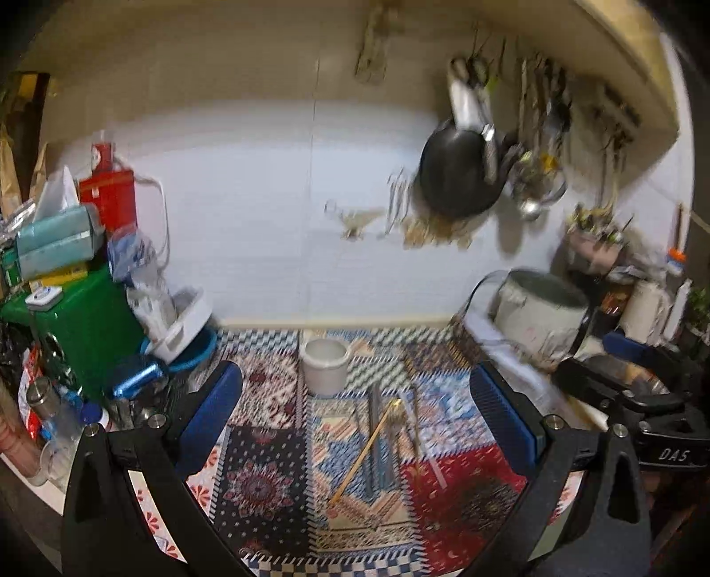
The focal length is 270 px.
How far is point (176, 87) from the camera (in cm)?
36.8
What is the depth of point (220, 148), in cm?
45.9
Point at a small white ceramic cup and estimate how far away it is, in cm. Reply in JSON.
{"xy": [321, 375], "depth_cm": 46.6}
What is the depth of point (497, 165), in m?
0.493
